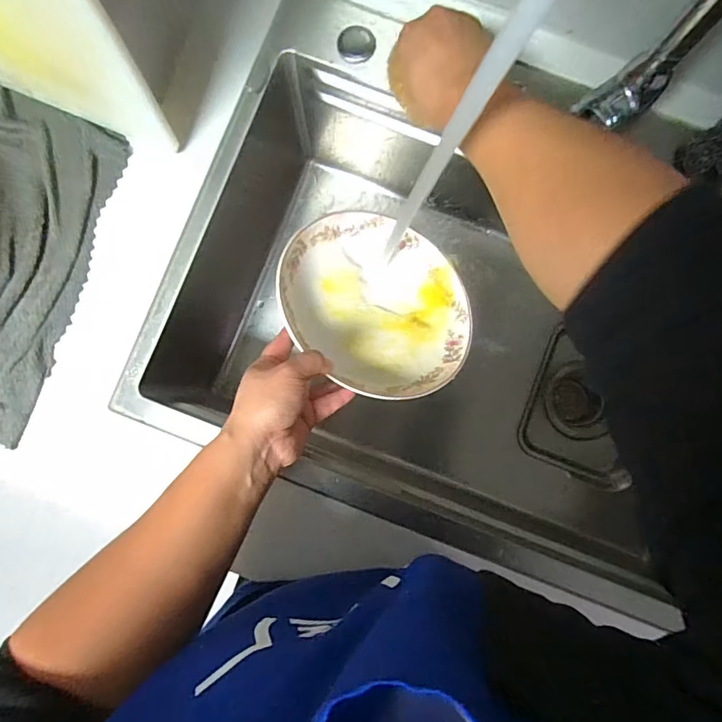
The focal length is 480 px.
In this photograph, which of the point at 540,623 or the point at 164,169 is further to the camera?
the point at 164,169

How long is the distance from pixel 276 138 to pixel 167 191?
0.19 meters

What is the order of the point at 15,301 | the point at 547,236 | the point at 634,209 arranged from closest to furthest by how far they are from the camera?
1. the point at 634,209
2. the point at 547,236
3. the point at 15,301

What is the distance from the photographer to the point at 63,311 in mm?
442

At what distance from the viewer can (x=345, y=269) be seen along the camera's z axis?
1.583 ft

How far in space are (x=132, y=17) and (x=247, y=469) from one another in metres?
0.42

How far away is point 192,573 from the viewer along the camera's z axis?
0.974 feet

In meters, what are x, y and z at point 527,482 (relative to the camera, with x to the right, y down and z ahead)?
(0.225, 0.164, 0.647)

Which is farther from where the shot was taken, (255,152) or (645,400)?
(255,152)

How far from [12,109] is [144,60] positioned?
0.455 feet

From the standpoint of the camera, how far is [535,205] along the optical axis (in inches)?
10.86

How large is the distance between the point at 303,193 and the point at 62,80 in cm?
30.9

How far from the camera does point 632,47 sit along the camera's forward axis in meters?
0.43

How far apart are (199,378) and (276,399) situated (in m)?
0.28

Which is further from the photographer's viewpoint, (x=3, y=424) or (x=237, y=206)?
(x=237, y=206)

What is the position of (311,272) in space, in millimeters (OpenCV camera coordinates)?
(-48, -85, 460)

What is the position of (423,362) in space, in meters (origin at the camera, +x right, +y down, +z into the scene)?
(0.062, 0.001, 0.472)

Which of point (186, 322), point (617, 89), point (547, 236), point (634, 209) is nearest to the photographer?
point (634, 209)

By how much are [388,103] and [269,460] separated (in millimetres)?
375

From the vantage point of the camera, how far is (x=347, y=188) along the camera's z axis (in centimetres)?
67.4

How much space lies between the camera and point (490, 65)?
0.24 metres

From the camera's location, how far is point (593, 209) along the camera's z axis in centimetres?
24.4

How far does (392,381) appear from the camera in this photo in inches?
17.64
